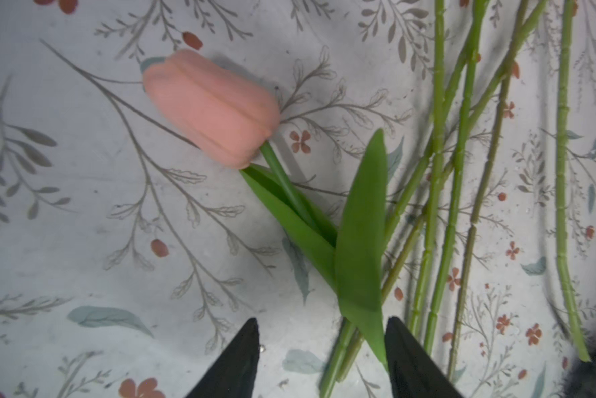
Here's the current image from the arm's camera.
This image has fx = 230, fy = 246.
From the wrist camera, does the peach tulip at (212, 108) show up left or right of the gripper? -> Left
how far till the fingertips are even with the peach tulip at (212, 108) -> 22 mm
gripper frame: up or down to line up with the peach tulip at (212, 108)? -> Up
